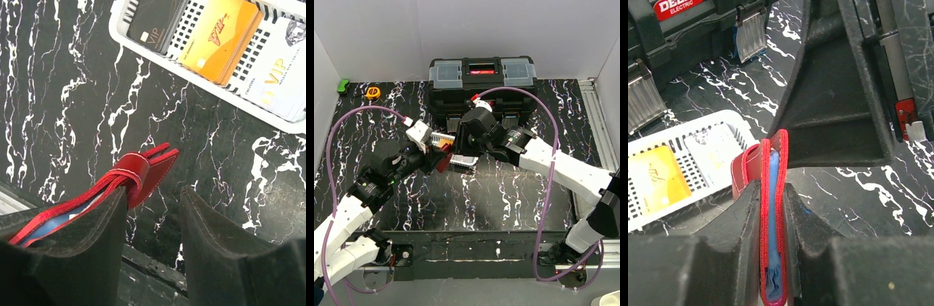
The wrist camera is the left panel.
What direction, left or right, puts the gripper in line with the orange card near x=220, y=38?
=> right
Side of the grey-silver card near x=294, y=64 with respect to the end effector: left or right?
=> right
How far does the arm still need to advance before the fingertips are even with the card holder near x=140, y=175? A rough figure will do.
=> 1 centimeter
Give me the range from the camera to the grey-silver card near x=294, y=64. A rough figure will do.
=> 27 centimeters
